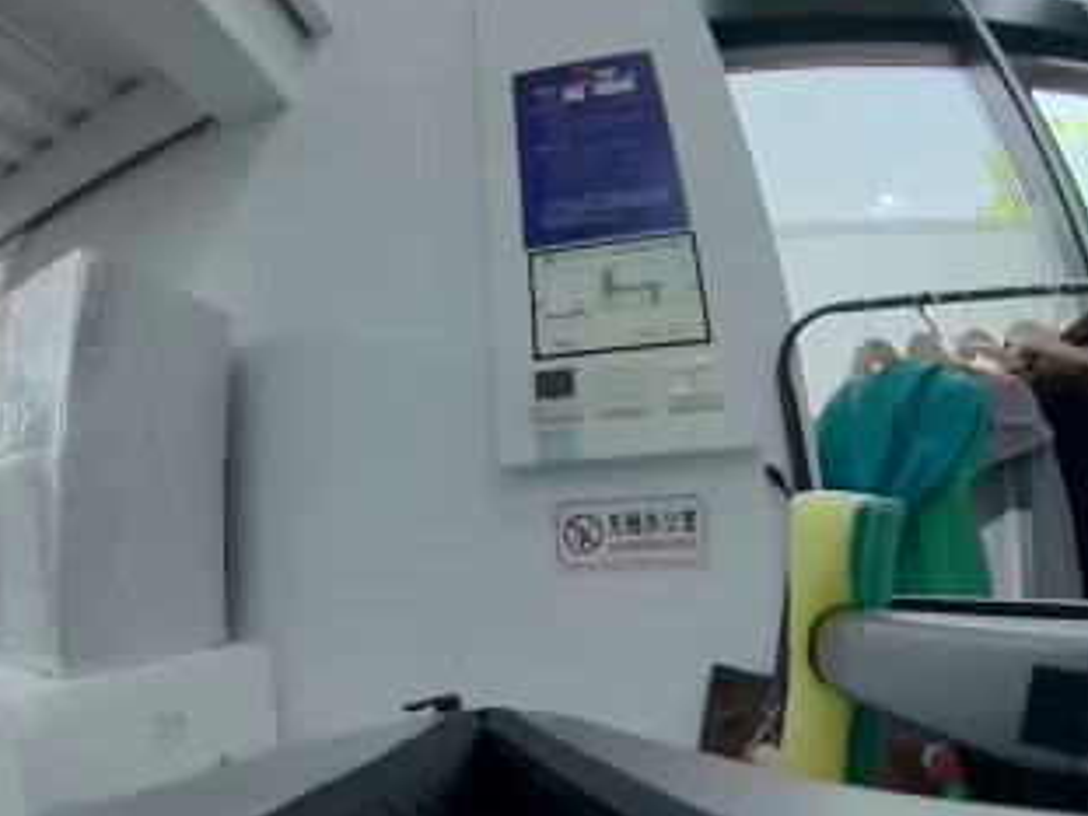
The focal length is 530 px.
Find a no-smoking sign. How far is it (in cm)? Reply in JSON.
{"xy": [631, 534], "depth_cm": 85.0}
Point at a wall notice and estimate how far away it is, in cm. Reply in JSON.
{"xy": [606, 243], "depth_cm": 89.8}
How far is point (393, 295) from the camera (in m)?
1.058
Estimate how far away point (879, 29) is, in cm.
108.1
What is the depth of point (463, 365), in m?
0.984
